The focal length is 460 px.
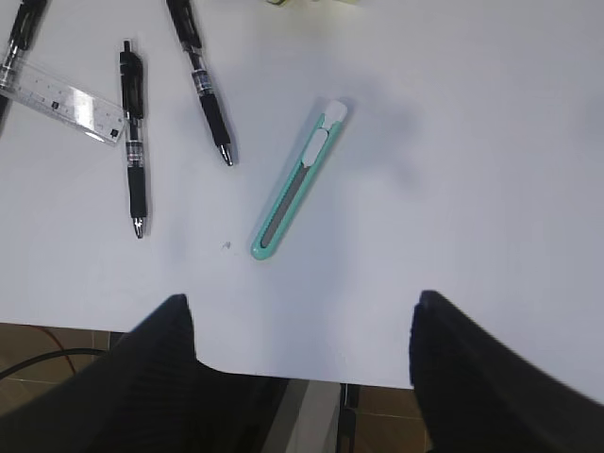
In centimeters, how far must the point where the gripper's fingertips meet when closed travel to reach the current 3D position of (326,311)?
22.8

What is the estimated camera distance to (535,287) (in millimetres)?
322

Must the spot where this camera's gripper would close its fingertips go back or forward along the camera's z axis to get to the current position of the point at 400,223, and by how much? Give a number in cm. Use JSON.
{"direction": "forward", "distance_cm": 21.1}

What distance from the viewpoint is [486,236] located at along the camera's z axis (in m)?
0.325

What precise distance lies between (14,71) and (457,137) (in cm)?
33.9

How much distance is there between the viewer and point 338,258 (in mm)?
340

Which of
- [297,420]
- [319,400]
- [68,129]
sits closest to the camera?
[68,129]

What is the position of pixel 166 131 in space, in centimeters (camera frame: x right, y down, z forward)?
(-10.5, -5.9, 35.5)

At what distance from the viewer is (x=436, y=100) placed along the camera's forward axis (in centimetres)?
32.7

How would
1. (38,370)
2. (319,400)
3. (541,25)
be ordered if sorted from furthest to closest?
1. (38,370)
2. (319,400)
3. (541,25)

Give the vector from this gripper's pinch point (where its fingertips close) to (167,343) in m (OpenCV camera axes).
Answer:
(-0.027, 0.003, -0.024)

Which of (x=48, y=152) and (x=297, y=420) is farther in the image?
(x=297, y=420)

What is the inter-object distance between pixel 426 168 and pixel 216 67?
0.171 m

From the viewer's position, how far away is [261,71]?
34.3 cm

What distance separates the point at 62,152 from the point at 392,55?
26.3cm

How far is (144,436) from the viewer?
8.7 cm

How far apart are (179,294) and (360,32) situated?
236 mm

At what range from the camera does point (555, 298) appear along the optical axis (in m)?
0.320

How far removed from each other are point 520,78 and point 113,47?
11.74 inches

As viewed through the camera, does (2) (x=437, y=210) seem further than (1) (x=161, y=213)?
No

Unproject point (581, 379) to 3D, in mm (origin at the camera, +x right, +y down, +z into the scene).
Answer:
(190, 117, 320)

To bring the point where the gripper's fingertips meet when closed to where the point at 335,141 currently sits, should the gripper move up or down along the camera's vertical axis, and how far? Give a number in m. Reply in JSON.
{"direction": "up", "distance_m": 0.075}

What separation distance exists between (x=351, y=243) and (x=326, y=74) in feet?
0.407

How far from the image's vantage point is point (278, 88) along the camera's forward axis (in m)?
0.342

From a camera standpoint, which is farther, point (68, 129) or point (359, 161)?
point (68, 129)

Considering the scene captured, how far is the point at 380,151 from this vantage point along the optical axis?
1.092 feet

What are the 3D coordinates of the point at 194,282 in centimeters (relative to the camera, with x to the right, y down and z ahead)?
(-8.4, 5.7, 35.5)
